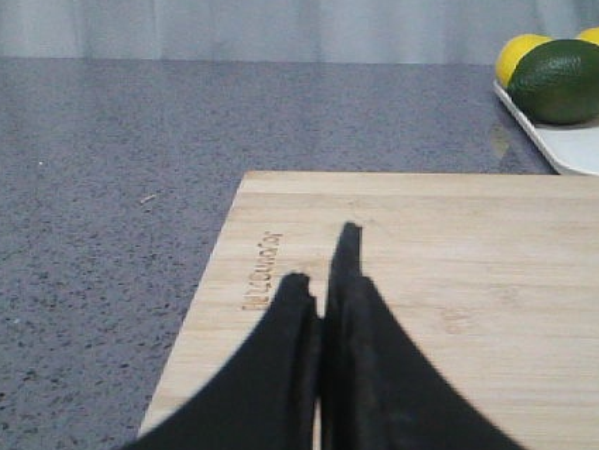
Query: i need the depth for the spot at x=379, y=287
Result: 29.1 cm
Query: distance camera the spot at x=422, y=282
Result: 29.2 cm
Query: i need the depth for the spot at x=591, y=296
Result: 28.0 cm
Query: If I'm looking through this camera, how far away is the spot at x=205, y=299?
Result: 28.3 cm
